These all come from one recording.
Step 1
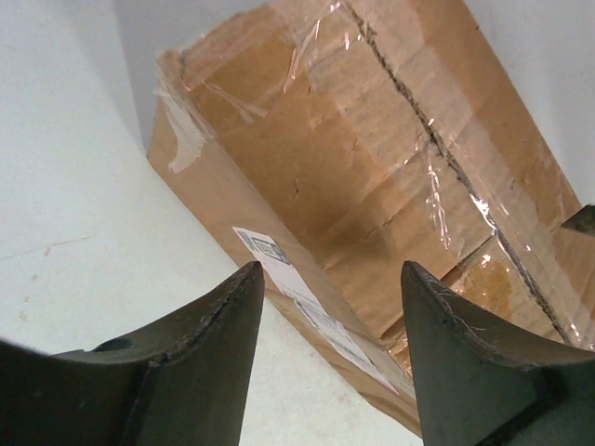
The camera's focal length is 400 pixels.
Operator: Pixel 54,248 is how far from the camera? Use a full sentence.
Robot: Relative to the camera, pixel 54,248 sits at a depth of 30.8cm.
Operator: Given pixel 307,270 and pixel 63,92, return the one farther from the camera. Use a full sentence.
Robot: Between pixel 307,270 and pixel 63,92, the more distant from the lens is pixel 63,92.
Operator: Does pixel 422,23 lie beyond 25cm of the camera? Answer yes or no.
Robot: no
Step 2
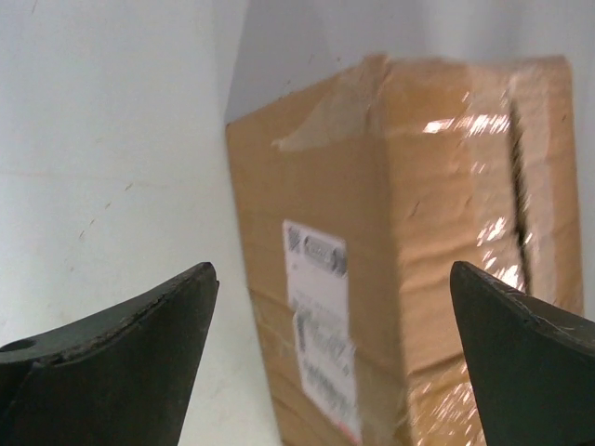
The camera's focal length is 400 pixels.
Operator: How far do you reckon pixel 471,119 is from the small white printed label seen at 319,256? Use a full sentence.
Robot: Pixel 471,119 and the small white printed label seen at 319,256 sit about 10.3cm from each other.
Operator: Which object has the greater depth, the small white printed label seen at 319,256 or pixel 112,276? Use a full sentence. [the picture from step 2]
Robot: Comparing the small white printed label seen at 319,256 with pixel 112,276, the object at greater depth is pixel 112,276.
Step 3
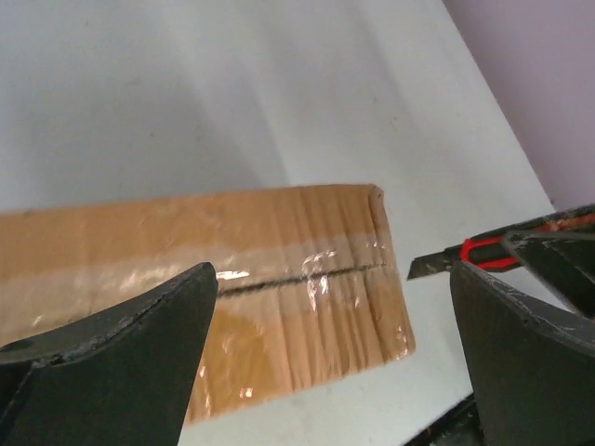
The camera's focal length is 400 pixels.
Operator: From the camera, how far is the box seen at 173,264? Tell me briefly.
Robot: The box seen at 173,264 is at a depth of 25.0cm.
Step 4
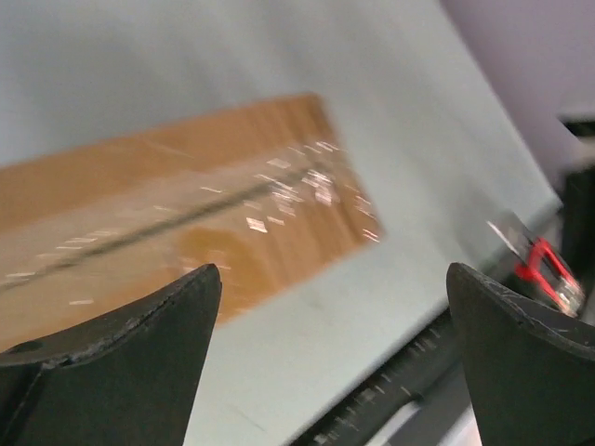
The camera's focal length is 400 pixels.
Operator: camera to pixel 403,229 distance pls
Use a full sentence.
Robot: From where the picture was taken, pixel 403,229 is about 57.7cm away.
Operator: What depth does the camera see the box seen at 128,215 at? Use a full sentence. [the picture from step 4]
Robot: The estimated depth of the box seen at 128,215 from the camera is 24.6cm.
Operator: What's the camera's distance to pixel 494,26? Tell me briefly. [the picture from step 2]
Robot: From the lens, pixel 494,26 is about 45.9cm away.
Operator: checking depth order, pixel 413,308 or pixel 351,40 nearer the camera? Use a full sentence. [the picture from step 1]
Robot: Out of pixel 413,308 and pixel 351,40, closest to the camera is pixel 413,308.
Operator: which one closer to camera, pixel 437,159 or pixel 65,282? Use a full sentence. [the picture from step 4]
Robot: When pixel 437,159 and pixel 65,282 are compared by distance to the camera, the closer is pixel 65,282.
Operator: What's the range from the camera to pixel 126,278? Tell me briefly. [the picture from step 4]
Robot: The camera sees pixel 126,278 at a depth of 23.7cm.
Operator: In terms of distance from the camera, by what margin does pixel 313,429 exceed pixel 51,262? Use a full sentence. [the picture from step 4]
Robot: Compared with pixel 51,262, pixel 313,429 is farther from the lens by 23.0cm.
